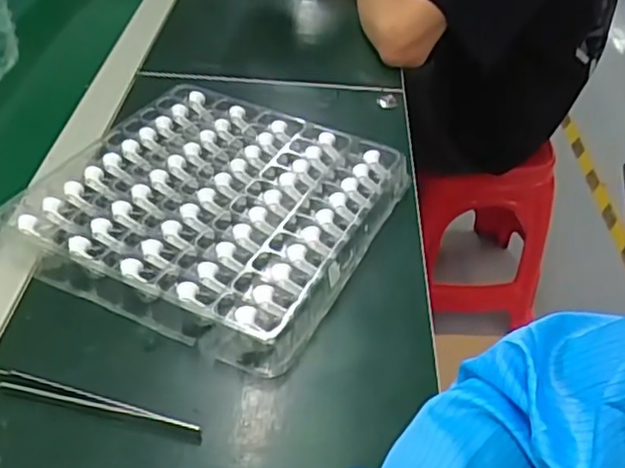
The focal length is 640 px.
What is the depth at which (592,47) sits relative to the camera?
1.00 meters

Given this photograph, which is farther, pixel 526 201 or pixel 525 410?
pixel 526 201

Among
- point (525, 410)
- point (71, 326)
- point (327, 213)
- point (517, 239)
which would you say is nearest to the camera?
point (525, 410)

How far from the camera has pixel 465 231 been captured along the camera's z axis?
1634 millimetres

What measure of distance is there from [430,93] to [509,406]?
2.371 ft

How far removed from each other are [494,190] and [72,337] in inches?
35.12

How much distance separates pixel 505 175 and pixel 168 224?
31.58 inches

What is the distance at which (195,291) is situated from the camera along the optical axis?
0.45 m

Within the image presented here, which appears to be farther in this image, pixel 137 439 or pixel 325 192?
pixel 325 192

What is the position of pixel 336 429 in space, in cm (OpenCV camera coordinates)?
(1.5, 12.3, 40.5)

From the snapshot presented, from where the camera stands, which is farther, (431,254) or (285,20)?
(431,254)

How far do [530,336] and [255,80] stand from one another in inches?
18.18

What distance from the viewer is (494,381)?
35.7 cm

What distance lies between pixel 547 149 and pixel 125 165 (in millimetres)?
795

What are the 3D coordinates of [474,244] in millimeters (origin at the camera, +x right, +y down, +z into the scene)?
(407, 27, 1601)

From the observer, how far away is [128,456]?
384 mm

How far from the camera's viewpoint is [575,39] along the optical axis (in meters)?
1.01

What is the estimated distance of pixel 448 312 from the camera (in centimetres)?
130.4

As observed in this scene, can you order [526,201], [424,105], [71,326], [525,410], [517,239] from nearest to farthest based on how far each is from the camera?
1. [525,410]
2. [71,326]
3. [424,105]
4. [526,201]
5. [517,239]

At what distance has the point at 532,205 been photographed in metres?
1.21

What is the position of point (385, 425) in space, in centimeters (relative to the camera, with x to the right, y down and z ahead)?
(4.6, 12.2, 40.8)

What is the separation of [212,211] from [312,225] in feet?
0.29

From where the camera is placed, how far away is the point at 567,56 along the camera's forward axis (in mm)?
1046
